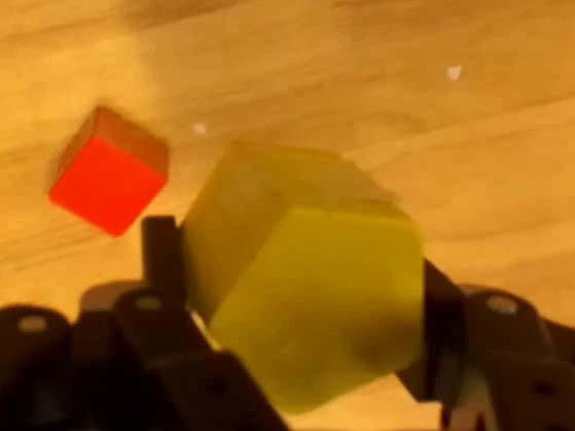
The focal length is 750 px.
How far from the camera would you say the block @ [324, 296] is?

Depth: 13.4 cm.

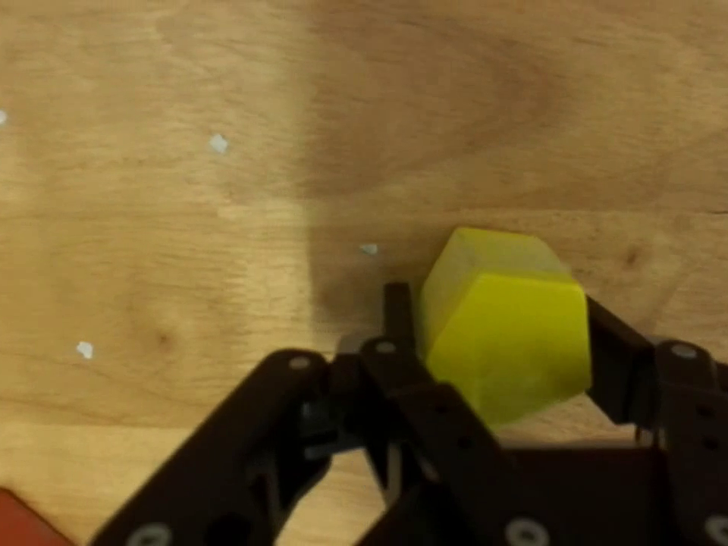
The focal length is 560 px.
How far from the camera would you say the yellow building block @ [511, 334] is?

Depth: 12.8 cm.

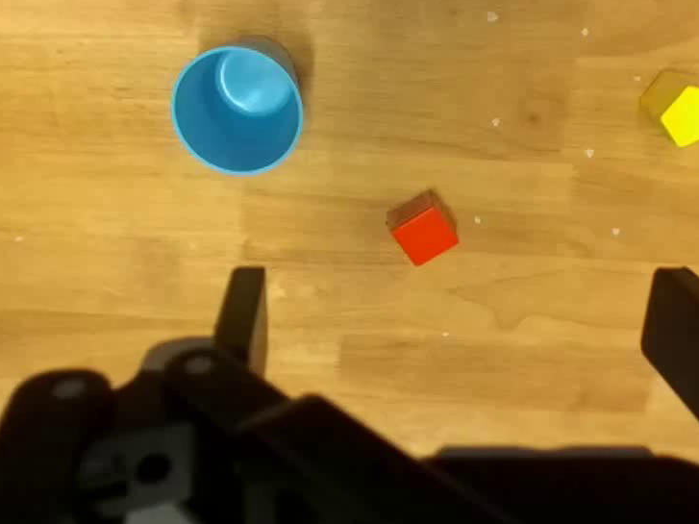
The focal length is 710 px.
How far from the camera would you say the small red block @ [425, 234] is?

Depth: 52.0 cm.

